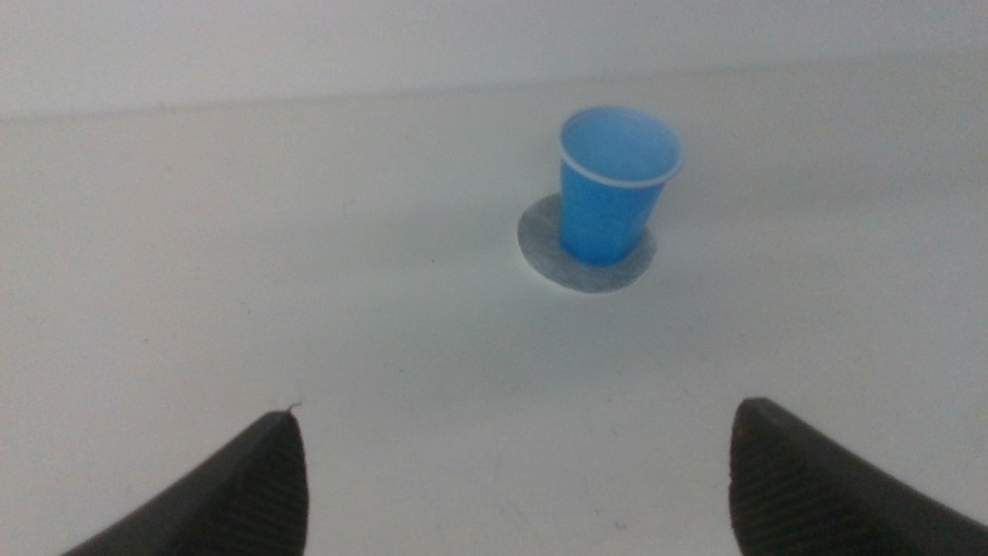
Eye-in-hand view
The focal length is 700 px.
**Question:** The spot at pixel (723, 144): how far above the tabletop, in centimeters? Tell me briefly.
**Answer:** Relative to the tabletop, the height of the spot at pixel (723, 144) is 0.0 centimeters.

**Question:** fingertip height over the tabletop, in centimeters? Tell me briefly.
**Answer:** The fingertips are 21.1 centimeters off the tabletop.

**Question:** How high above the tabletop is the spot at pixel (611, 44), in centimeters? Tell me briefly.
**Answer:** The spot at pixel (611, 44) is 3.1 centimeters above the tabletop.

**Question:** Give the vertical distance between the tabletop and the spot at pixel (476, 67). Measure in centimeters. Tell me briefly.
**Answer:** The spot at pixel (476, 67) is 1.9 centimeters above the tabletop.

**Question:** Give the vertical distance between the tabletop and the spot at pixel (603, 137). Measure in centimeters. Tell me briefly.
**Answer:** The spot at pixel (603, 137) is 6.7 centimeters above the tabletop.

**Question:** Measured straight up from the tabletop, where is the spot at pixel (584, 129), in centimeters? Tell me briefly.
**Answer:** Relative to the tabletop, the height of the spot at pixel (584, 129) is 7.3 centimeters.

